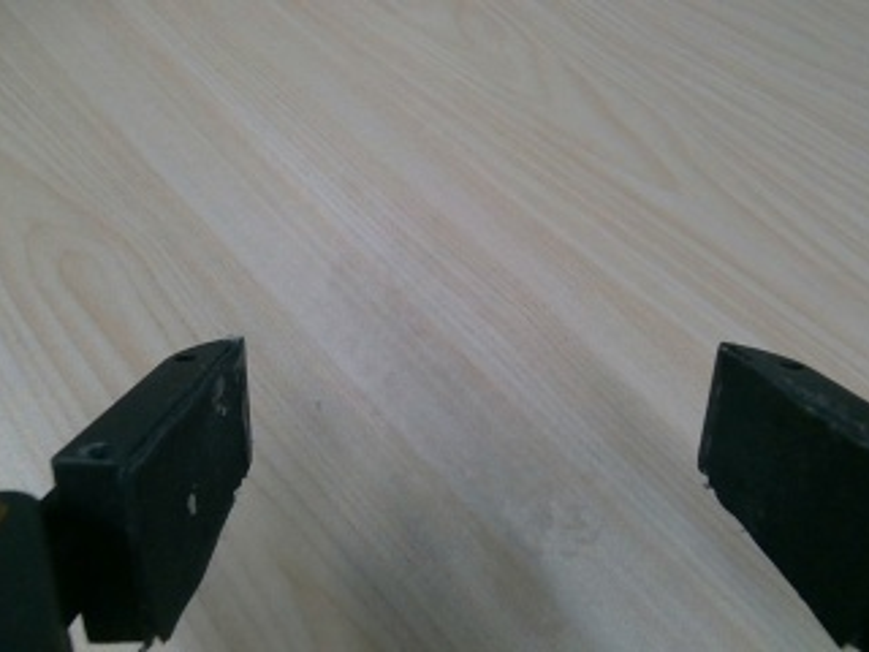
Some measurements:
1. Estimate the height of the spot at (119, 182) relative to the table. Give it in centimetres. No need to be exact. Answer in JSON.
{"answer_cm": 0}
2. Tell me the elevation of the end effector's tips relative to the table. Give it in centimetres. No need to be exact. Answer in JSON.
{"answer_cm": 4}
